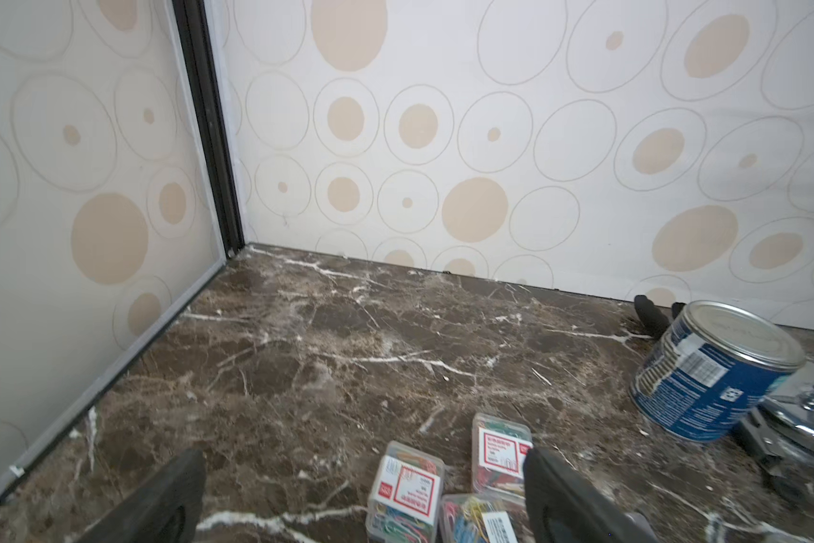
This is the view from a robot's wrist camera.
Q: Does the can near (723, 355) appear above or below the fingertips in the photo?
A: above
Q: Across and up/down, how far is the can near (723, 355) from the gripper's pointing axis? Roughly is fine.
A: right by 33 cm and down by 10 cm
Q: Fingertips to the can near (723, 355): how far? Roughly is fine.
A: approx 38 cm
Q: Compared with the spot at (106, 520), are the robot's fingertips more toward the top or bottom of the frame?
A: top
